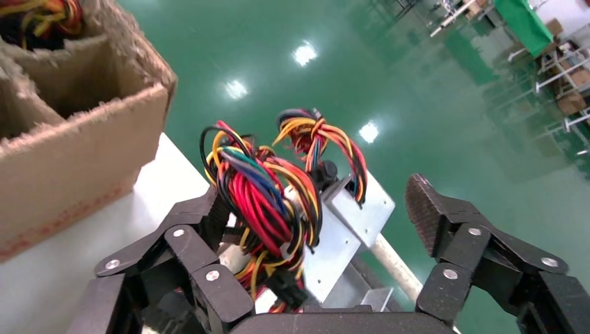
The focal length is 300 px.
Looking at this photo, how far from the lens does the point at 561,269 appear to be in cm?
8.8

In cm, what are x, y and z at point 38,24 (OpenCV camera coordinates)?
(-23.6, -13.4, 27.5)

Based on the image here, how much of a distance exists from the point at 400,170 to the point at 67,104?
6.859 ft

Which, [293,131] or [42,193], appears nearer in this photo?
[42,193]

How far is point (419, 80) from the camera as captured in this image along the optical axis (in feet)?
9.568

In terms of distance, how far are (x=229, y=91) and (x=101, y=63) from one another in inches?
54.07

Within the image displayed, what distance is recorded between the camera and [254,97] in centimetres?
172.5

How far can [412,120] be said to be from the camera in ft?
8.368

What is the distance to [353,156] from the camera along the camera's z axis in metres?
0.346

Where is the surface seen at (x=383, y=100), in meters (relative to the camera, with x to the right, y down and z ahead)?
(0.698, -0.561, 2.438)

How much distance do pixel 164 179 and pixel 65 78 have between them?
24.6 centimetres

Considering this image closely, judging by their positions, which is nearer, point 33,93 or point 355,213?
point 33,93

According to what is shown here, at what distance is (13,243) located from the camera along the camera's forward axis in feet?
1.105

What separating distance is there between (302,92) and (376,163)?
2.234 ft

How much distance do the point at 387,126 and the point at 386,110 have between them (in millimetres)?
174

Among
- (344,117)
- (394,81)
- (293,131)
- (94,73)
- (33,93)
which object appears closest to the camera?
(33,93)

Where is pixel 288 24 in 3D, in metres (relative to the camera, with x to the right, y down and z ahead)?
(-0.061, -1.051, 2.172)

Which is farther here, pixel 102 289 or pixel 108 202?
pixel 108 202

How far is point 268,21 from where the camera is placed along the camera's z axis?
206.3cm

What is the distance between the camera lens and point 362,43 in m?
2.632

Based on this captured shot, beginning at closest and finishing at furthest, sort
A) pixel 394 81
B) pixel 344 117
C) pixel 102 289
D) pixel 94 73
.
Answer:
1. pixel 102 289
2. pixel 94 73
3. pixel 344 117
4. pixel 394 81

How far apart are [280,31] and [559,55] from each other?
17.050ft

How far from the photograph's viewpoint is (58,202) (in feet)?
1.046
